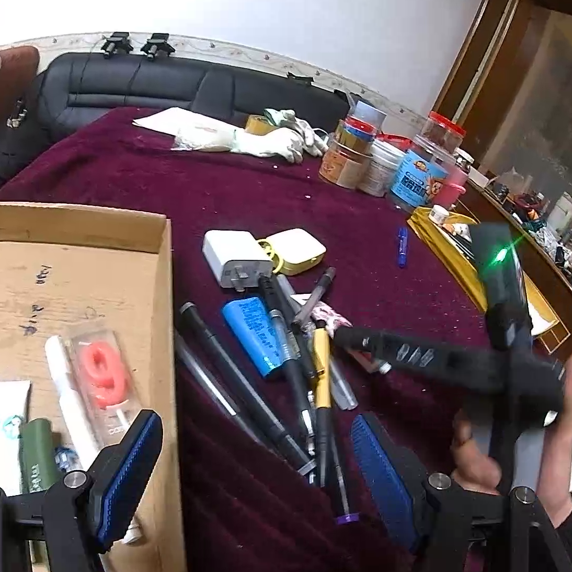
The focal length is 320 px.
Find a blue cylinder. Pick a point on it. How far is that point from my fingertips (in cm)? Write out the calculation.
Where the fingertips would meet: pixel (256, 412), depth ≈ 13.1 cm
Blue cylinder: pixel (257, 340), depth ≈ 23.0 cm
Ahead = object depth − fingertip depth = 23.0 − 13.1 = 9.9 cm
Right of the fingertips ≈ 0.0 cm
Down from the fingertips ≈ -2.6 cm
Total distance = √(ahead² + right² + down²) = √(9.9² + 0.0² + (-2.6)²) = 10.2 cm
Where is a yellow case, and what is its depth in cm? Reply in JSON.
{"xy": [295, 251], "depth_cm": 32.0}
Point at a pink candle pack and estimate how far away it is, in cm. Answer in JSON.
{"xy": [103, 372], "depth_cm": 17.3}
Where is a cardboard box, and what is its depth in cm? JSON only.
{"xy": [69, 220], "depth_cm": 22.9}
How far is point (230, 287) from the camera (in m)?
0.27
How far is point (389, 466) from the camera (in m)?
0.08
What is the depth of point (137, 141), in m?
0.46
